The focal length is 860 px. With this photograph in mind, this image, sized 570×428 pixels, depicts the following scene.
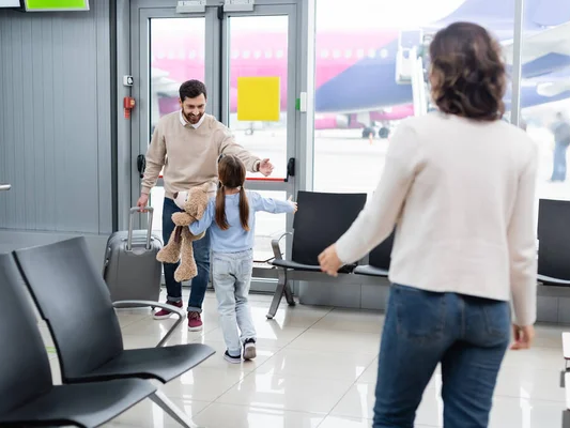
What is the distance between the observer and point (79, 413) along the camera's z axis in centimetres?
257

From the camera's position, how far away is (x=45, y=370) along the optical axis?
2.90m

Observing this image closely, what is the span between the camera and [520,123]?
5837mm

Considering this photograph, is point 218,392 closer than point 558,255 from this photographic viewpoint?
Yes

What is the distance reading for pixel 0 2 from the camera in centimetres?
641

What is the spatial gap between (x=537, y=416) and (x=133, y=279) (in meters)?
2.95

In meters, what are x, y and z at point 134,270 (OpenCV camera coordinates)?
(-1.00, 0.37, 5.73)

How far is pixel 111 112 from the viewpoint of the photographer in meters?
6.58

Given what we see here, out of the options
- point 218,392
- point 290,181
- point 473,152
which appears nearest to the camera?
point 473,152

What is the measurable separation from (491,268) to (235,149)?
3406 mm

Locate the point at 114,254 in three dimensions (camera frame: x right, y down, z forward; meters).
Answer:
(-1.13, 0.27, 5.72)

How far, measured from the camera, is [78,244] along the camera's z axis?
339 centimetres

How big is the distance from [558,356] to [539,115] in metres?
1.83

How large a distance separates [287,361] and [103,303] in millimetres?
1510

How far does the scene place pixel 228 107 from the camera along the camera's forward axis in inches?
253

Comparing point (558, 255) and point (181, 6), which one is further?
point (181, 6)

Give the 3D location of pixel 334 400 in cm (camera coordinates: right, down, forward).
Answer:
(22, 85, 392)

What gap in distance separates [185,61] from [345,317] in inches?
90.7

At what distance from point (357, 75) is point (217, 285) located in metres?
2.41

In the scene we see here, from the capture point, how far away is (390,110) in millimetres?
6233

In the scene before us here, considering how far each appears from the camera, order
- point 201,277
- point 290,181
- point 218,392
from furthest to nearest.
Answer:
1. point 290,181
2. point 201,277
3. point 218,392

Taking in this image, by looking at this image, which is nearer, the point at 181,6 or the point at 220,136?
the point at 220,136

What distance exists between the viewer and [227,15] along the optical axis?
636cm
